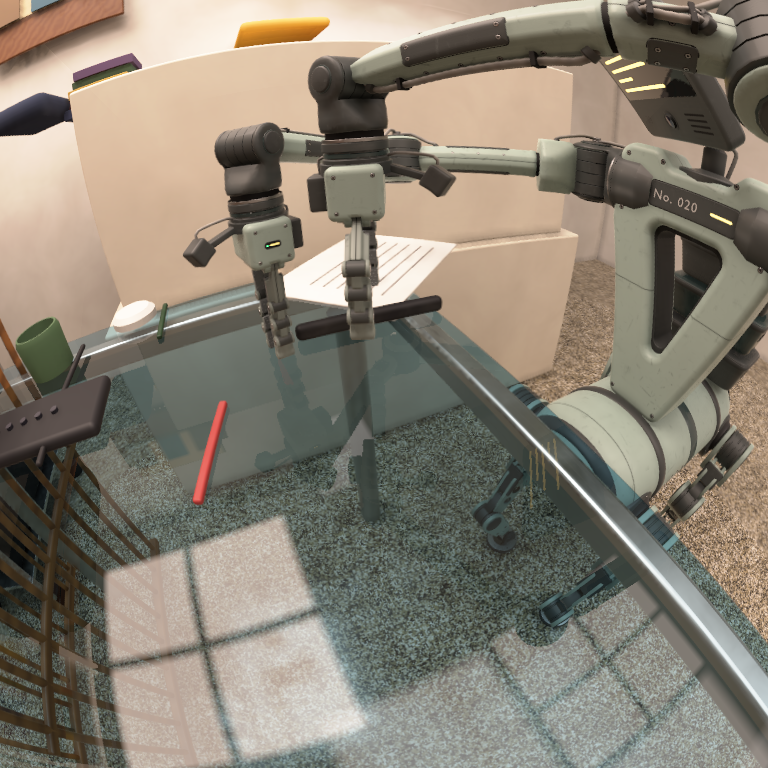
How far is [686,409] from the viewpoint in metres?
0.577

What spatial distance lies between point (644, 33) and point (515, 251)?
3.848ft

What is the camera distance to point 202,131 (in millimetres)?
688

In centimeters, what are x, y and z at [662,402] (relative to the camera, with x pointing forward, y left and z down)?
(51.1, -44.7, 3.0)

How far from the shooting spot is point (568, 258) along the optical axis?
133.4 centimetres

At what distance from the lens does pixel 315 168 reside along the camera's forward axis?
0.855 m

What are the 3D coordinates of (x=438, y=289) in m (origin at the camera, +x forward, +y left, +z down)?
(1.176, -0.170, -0.294)

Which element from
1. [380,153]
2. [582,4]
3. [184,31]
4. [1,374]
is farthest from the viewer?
[184,31]

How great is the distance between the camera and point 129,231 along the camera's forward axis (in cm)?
74.1

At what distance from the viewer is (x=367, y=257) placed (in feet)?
1.070

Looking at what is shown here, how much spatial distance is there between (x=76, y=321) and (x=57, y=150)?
0.891 m

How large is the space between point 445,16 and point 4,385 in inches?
95.09

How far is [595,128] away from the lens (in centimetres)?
214.9

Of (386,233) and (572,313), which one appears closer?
(386,233)

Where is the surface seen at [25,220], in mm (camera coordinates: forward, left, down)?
(1168, 1716, -782)

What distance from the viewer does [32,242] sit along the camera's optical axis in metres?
1.244

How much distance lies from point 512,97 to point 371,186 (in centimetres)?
101.2

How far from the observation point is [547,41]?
5.97 inches

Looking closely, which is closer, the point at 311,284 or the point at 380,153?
the point at 380,153

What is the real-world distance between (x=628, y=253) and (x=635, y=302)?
78mm

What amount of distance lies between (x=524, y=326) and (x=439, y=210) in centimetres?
61.5

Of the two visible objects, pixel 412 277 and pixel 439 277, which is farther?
pixel 439 277

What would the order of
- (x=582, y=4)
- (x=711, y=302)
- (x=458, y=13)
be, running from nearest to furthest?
(x=582, y=4) → (x=711, y=302) → (x=458, y=13)
